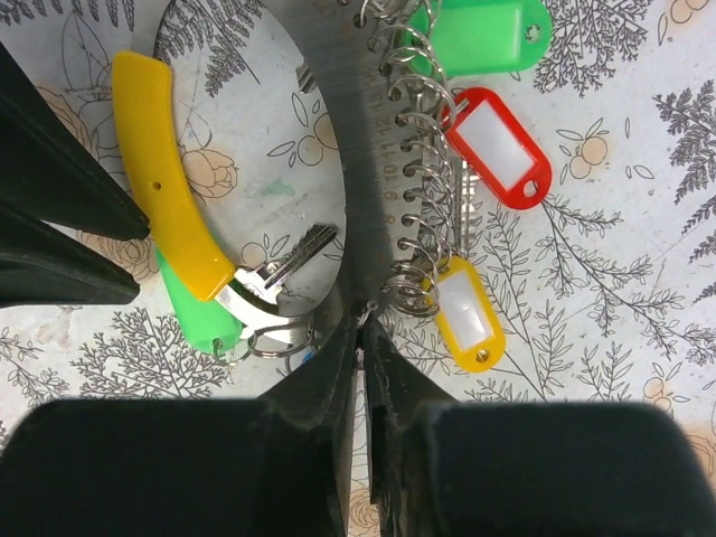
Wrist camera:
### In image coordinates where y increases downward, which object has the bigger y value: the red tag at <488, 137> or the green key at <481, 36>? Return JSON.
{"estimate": "the red tag"}

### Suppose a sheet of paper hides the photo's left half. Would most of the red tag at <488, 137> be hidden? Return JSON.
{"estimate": "no"}

